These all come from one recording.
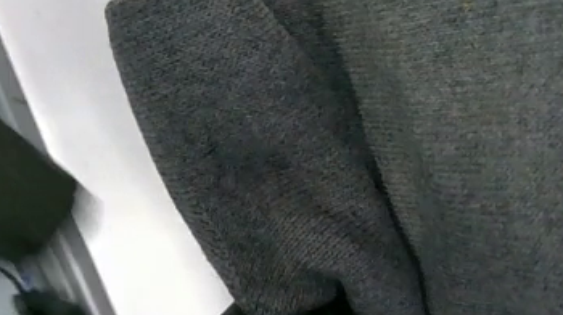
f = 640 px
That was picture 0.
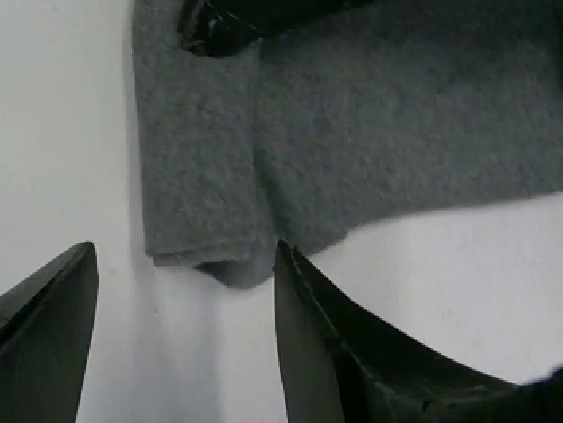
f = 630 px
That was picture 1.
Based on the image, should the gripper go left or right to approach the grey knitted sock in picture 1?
Right
